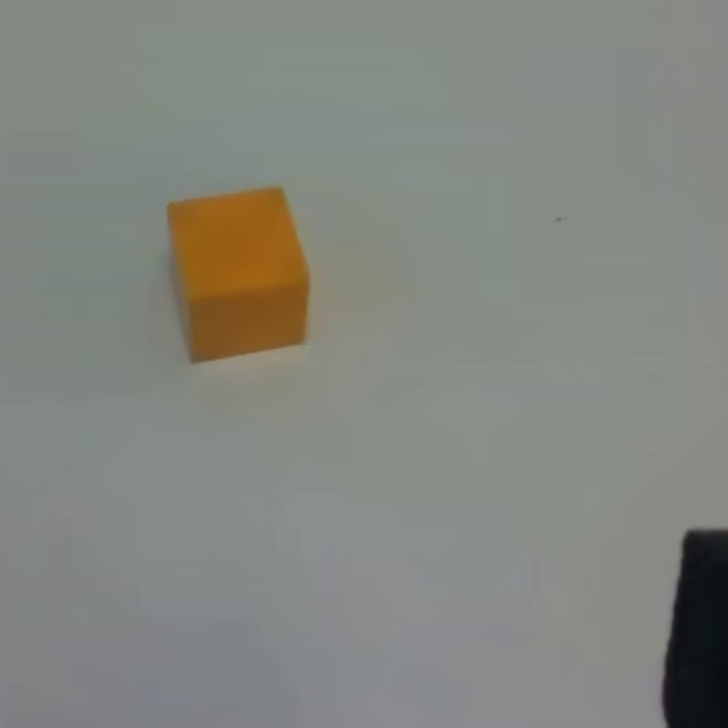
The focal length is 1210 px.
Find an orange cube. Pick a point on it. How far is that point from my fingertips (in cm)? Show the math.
Where the fingertips would meet: at (307, 571), depth ≈ 12.4 cm
Orange cube: at (238, 254), depth ≈ 38.7 cm
Forward = object depth - fingertip depth = 38.7 - 12.4 = 26.3 cm
Right of the fingertips ≈ -1.5 cm
Down from the fingertips ≈ -3.7 cm
Total distance = sqrt(forward^2 + right^2 + down^2) = sqrt(26.3^2 + (-1.5)^2 + (-3.7)^2) = 26.6 cm
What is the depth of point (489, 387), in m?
0.403
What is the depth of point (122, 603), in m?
0.356
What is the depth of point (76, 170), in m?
0.459
